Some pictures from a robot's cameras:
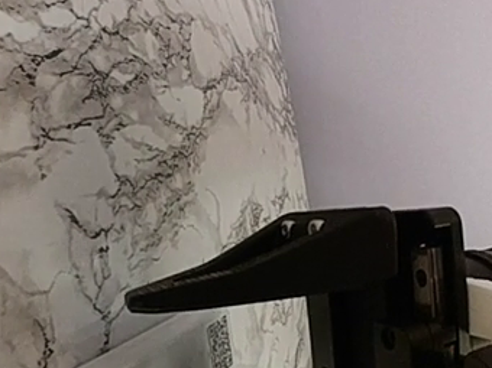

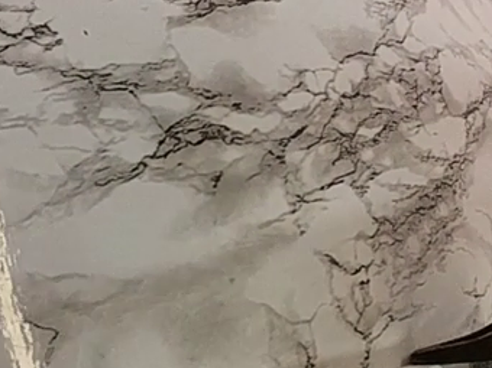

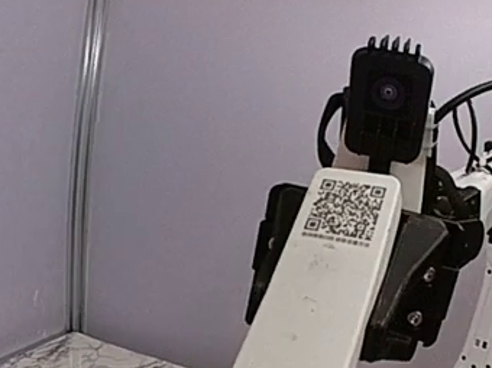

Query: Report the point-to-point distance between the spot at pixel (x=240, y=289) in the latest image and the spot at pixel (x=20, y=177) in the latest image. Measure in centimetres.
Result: 45.8 cm
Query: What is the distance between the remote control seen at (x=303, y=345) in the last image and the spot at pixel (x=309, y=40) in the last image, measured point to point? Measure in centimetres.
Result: 73.7 cm
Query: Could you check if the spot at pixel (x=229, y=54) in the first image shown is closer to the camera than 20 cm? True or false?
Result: false
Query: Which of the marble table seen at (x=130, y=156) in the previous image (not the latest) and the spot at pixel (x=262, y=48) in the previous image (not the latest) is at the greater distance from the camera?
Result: the spot at pixel (x=262, y=48) in the previous image (not the latest)
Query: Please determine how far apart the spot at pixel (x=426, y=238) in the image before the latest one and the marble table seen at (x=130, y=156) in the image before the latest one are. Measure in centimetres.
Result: 16.6 cm
